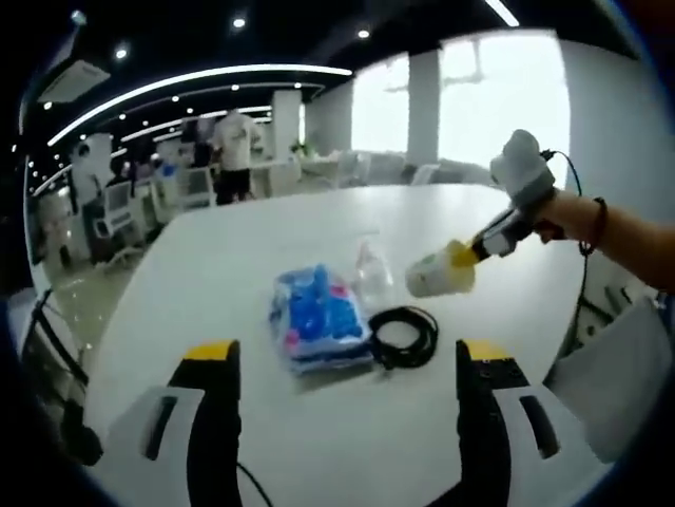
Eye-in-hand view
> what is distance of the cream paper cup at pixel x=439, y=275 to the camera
26.3 centimetres.
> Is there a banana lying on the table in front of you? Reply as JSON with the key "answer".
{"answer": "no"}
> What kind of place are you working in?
You are in what looks like an open-plan office with desks, chairs and large windows.
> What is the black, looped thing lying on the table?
It is a coiled black cable.
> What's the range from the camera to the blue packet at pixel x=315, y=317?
27.7 centimetres.
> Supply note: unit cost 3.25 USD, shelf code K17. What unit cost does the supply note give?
3.25 USD
